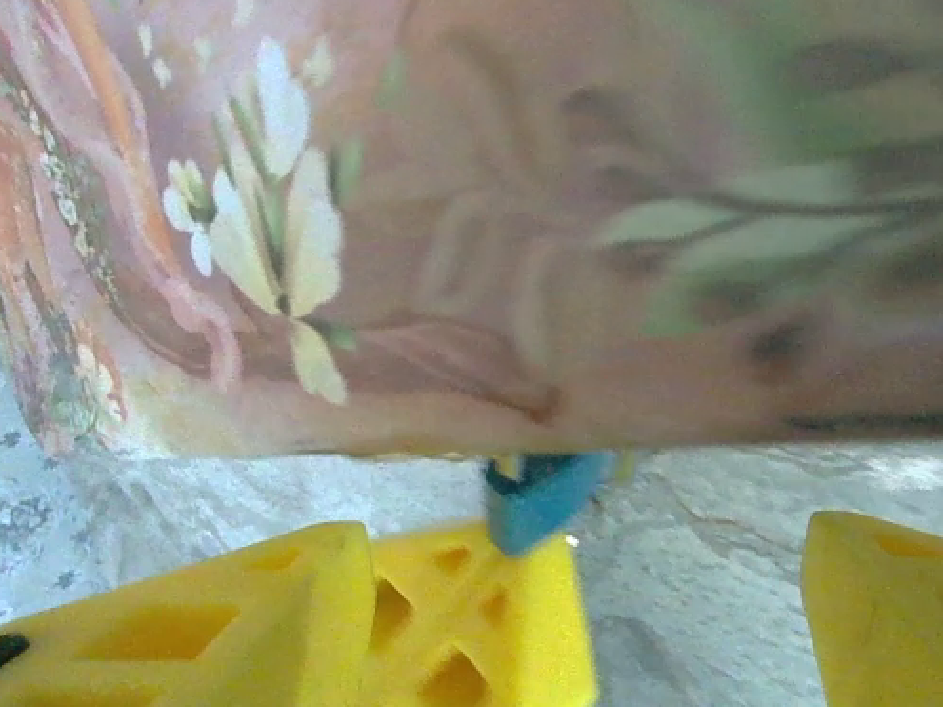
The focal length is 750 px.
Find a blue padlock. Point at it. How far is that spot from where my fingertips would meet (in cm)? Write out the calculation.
Where the fingertips would meet: at (588, 555), depth ≈ 9.3 cm
Blue padlock: at (532, 502), depth ≈ 12.3 cm
Ahead = object depth − fingertip depth = 12.3 − 9.3 = 3.0 cm
Right of the fingertips ≈ -0.9 cm
Down from the fingertips ≈ 0.2 cm
Distance = √(ahead² + right² + down²) = √(3.0² + (-0.9)² + 0.2²) = 3.1 cm
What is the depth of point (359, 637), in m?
0.090
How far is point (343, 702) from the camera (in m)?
0.086
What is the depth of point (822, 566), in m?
0.088
